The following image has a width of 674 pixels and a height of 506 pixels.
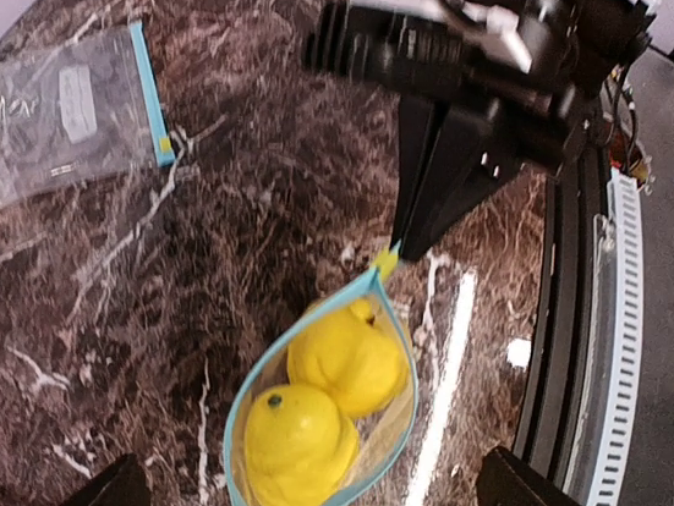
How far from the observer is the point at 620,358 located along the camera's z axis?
31.4cm

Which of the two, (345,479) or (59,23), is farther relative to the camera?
(59,23)

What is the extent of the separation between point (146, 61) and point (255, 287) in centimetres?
27.7

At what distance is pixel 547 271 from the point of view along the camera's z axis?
0.338 metres

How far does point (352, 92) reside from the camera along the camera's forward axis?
38.8 cm

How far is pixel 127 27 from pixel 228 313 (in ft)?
1.207

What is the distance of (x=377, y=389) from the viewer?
0.216 m

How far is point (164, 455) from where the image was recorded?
0.257 m

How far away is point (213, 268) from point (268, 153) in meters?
0.113

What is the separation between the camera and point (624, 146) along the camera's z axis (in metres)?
0.406

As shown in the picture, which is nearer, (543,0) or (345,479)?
(543,0)

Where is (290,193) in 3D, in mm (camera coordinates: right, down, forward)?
(-38, -49, 341)

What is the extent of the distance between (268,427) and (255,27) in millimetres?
408

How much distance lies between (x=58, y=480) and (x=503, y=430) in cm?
34.4

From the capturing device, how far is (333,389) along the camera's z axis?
0.709ft

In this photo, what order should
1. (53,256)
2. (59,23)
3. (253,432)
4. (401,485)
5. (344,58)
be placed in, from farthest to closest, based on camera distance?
(59,23)
(53,256)
(401,485)
(253,432)
(344,58)

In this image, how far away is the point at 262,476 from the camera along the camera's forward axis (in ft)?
0.623

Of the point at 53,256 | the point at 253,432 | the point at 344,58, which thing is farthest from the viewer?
the point at 53,256

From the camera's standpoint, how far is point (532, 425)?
0.948 feet

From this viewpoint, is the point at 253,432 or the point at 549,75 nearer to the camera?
the point at 549,75

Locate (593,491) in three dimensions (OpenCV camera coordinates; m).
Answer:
(0.221, 0.198, 0.269)

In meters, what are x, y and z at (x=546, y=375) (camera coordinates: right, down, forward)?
(0.172, 0.099, 0.304)

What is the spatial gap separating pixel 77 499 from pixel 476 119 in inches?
7.03
